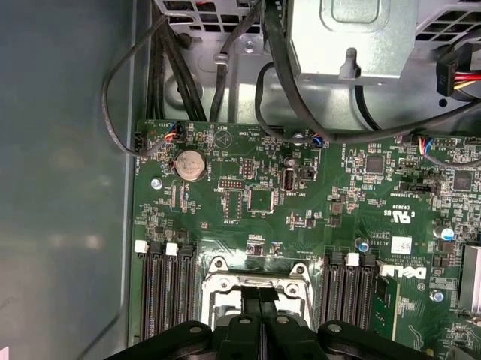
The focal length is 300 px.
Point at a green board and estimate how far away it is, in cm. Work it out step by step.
Position in the image: (256, 211)
Endpoints: (133, 222), (462, 252)
Size in pixels = √((462 − 133)² + (252 − 222)²) = 330 px
Physical size ≈ 22.4 cm
Depth = focal length × physical size / size in pixels = 300 × 22.4 / 330 = 20.4 cm
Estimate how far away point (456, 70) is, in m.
0.154
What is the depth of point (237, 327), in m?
0.103
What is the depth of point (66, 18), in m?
0.130
